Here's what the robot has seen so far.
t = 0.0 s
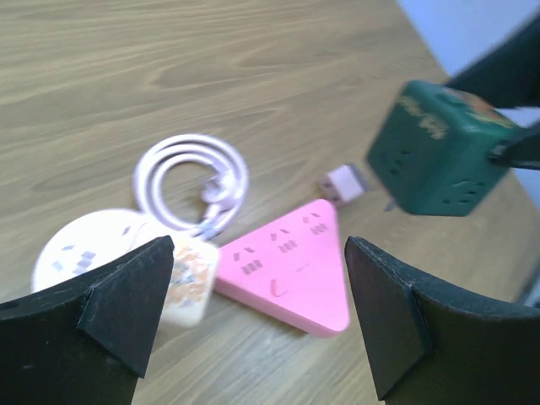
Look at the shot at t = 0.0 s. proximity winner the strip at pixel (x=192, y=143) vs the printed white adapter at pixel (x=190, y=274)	printed white adapter
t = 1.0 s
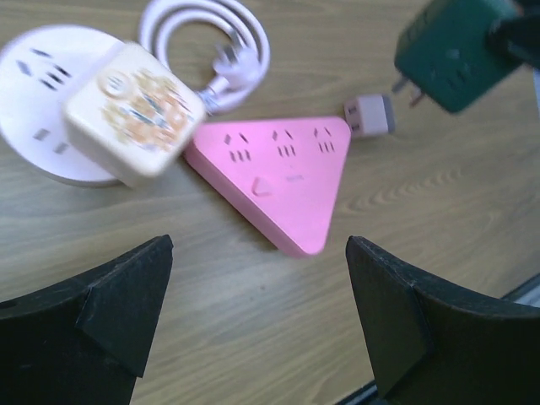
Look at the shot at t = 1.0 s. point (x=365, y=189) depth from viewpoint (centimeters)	35.6
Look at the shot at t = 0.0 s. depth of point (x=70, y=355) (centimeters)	7.7
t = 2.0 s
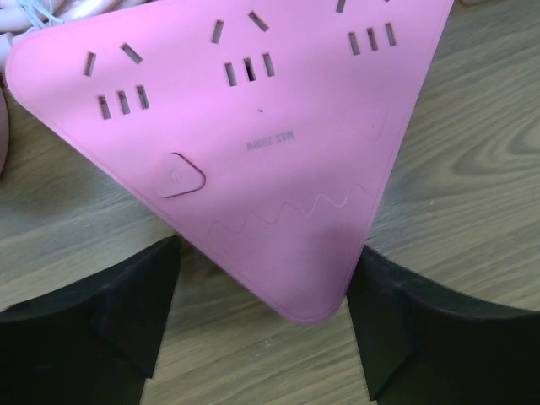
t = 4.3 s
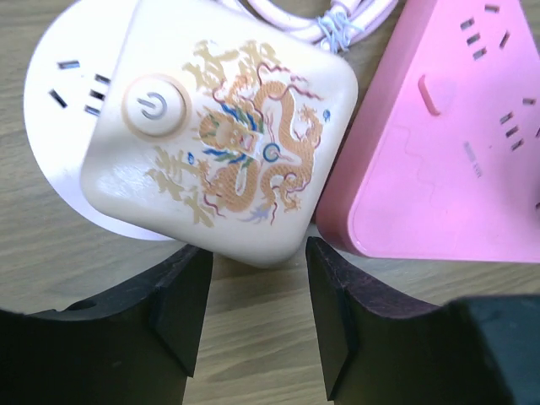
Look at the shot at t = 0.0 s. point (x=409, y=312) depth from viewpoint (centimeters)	8.4
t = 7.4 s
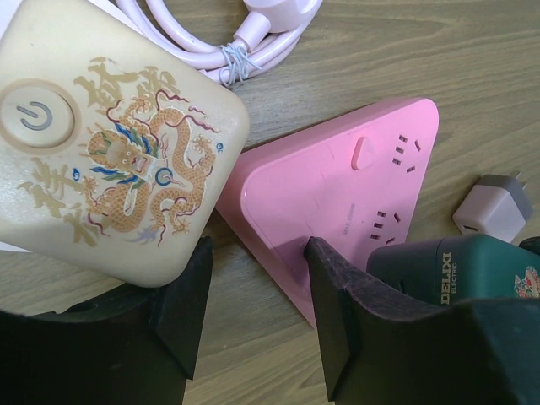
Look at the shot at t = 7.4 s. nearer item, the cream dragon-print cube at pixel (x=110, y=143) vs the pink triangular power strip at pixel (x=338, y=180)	cream dragon-print cube
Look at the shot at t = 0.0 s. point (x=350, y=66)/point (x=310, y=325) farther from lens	point (x=350, y=66)
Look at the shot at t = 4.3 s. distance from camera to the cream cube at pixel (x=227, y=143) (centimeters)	7.7
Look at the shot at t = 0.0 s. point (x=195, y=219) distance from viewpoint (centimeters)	31.1
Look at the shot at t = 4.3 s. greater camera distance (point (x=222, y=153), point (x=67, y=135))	point (x=67, y=135)
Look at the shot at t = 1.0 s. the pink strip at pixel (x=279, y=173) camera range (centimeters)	26.2
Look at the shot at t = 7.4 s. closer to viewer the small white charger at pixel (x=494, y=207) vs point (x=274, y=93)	point (x=274, y=93)
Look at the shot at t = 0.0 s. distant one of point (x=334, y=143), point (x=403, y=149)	point (x=334, y=143)
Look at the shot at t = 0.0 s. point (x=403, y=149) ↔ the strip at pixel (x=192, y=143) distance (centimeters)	21.9
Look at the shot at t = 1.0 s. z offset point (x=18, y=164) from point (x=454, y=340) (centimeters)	14.9
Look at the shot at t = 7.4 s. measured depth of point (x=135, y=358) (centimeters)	6.8
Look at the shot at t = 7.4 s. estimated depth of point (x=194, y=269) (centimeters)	11.6
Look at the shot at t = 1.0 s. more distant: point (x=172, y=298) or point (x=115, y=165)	point (x=172, y=298)
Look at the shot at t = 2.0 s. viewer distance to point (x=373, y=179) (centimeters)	11.1
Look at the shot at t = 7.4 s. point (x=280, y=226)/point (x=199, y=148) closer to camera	point (x=199, y=148)
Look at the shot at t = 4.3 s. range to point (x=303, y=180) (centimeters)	8.1
